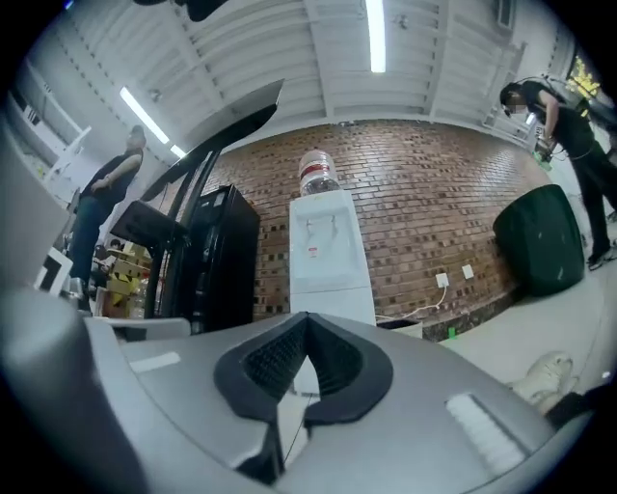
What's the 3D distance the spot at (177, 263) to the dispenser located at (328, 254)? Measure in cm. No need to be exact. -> ~63 cm
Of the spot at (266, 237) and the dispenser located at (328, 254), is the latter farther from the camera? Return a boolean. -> false
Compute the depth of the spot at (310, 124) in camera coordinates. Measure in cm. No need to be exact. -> ~167 cm
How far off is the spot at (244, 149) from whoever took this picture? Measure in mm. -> ~1739 mm
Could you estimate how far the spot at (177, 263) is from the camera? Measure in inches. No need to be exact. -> ~19 in
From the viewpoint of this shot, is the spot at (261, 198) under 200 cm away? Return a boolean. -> true
